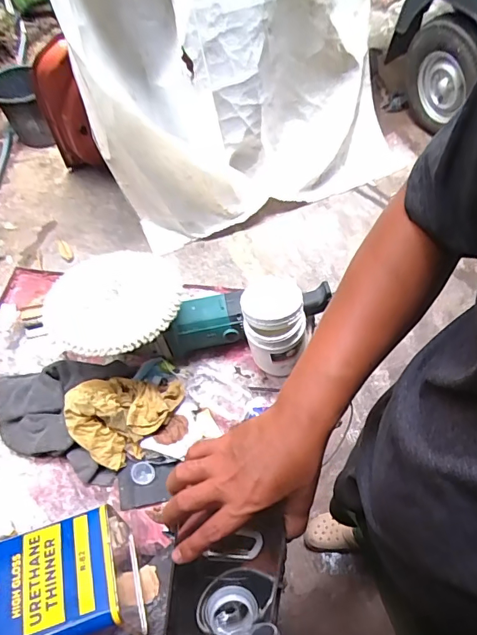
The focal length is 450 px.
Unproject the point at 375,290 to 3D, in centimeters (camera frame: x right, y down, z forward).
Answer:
(12.2, -1.9, 39.3)

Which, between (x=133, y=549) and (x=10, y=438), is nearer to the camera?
(x=133, y=549)

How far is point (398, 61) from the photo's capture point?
2331mm

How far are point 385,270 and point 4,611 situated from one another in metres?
0.578

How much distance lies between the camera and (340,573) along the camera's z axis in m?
1.163

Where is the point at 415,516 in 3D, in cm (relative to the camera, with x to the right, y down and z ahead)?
(13.6, 15.3, 30.3)

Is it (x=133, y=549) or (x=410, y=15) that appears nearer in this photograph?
(x=133, y=549)

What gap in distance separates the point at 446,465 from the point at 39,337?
32.48 inches

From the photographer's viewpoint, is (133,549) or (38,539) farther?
(133,549)

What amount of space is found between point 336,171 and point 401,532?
213.6 cm

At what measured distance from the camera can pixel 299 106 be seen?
2045mm

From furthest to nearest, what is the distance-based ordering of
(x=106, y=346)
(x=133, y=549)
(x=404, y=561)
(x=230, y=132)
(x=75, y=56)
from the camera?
(x=230, y=132) → (x=75, y=56) → (x=106, y=346) → (x=133, y=549) → (x=404, y=561)

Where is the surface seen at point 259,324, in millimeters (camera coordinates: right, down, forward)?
(37, 22, 698)

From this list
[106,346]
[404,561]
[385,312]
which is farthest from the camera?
[106,346]

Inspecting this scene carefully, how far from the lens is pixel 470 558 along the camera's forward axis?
10.00 inches

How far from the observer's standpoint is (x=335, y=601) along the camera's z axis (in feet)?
3.495

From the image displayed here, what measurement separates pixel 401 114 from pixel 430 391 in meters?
2.566

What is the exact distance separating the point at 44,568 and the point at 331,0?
1954 millimetres

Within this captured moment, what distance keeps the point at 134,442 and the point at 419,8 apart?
7.323ft

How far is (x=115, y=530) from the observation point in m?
0.592

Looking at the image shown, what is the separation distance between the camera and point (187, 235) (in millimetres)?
2096

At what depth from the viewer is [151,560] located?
2.074ft

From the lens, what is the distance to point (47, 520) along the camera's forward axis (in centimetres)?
68.8
